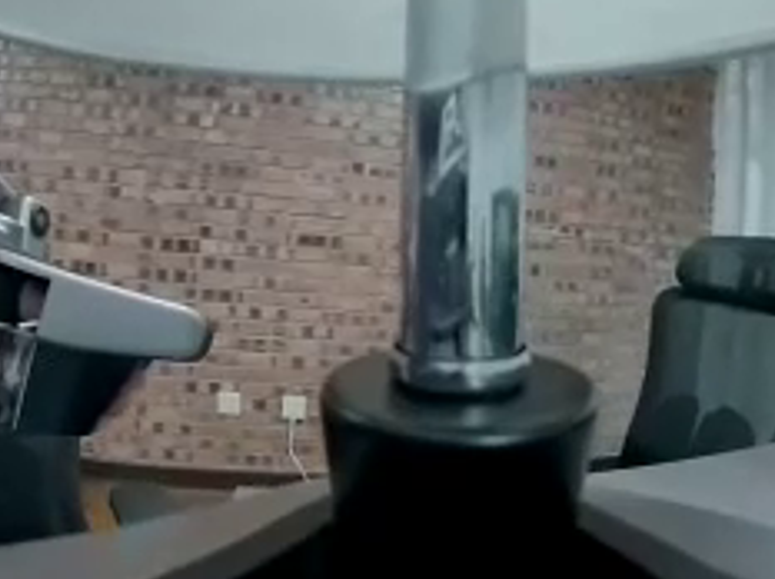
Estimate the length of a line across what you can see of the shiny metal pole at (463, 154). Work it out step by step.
Physical size ≈ 1.7 cm
Edge pixels: (405, 154), (525, 155)
Apparent size = √((525 - 405)² + (155 - 154)²) = 120 px
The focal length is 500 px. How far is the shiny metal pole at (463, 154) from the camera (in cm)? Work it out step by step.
Depth = focal length × physical size / apparent size = 500 × 1.7 / 120 = 7.1 cm
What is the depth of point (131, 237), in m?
1.691
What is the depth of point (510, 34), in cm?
7.0
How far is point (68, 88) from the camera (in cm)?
161.4
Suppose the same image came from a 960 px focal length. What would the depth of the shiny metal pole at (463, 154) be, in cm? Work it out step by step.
Depth = focal length × physical size / apparent size = 960 × 1.7 / 120 = 13.6 cm
